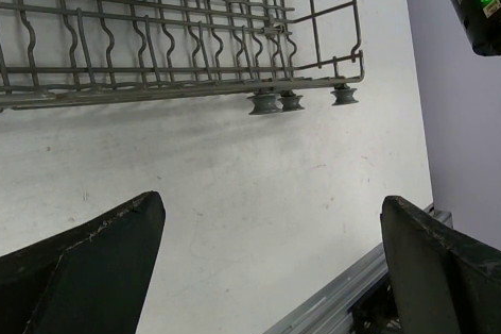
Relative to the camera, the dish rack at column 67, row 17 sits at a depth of 31 centimeters.
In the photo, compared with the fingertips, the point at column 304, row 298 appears lower.
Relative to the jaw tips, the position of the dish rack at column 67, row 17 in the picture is higher.
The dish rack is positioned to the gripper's left.
